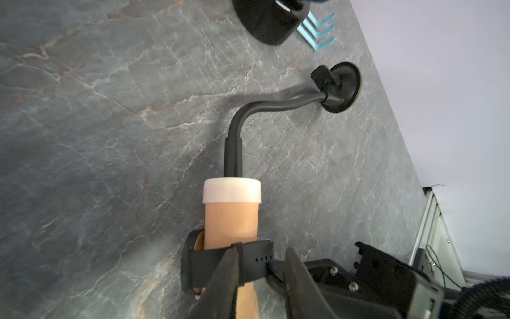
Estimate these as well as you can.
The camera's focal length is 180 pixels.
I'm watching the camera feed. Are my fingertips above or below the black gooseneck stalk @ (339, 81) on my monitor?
below
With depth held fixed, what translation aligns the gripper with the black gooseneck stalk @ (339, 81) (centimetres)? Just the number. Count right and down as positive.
+11.4, -6.4
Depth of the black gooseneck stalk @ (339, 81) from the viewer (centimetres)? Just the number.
24.9
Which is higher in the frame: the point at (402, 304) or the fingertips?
the fingertips
